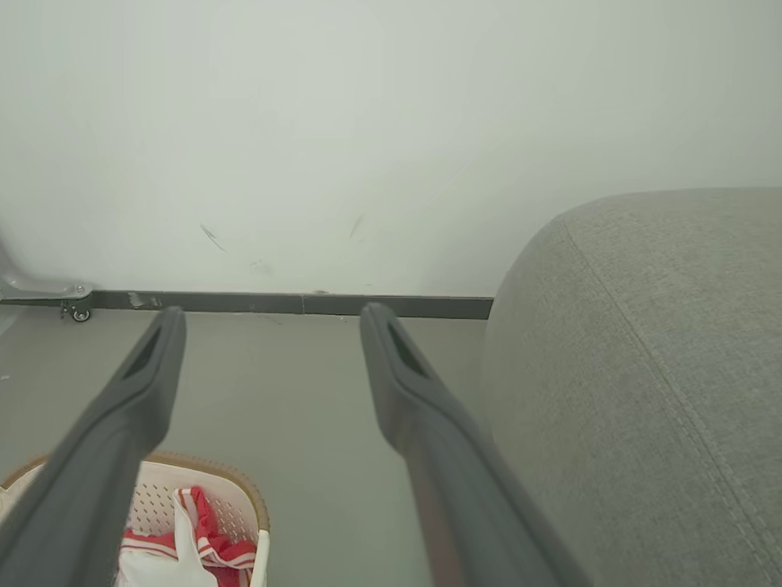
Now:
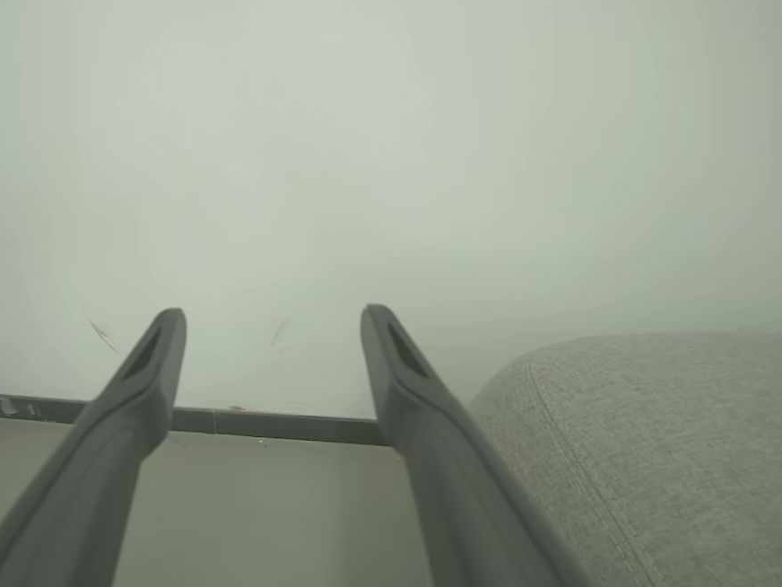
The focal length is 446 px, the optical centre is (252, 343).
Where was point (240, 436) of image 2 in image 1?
[325, 317]
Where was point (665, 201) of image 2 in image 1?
[716, 75]
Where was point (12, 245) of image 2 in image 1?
[136, 162]
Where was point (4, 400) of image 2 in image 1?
[132, 295]
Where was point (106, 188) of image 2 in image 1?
[213, 104]
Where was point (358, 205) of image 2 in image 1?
[432, 99]
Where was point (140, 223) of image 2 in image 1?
[242, 133]
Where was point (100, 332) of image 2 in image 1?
[210, 234]
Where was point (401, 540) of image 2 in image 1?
[464, 387]
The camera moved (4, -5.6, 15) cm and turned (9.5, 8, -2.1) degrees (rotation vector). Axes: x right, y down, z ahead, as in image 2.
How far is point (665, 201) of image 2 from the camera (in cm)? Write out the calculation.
In image 1: (716, 75)
Lens distortion: too large to triangulate
Depth by eye ≈ 46.2 cm
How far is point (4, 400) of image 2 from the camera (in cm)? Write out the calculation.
In image 1: (132, 295)
Lens distortion: small
With the camera's turn undone = (132, 295) rotated by (-9.5, -8, 2.1) degrees = (63, 363)
Parallax in x = 63 − 4 = 59 px
Pixels from centre = 63 − 252 = -189 px
Depth = (focal length × move right − pixels from centre × move ahead) ÷ parallax = (446 × 4 − (-189) × 15) ÷ 59 = (1784 − (-2835)) ÷ 59 = 4619 ÷ 59 = 78.3 cm
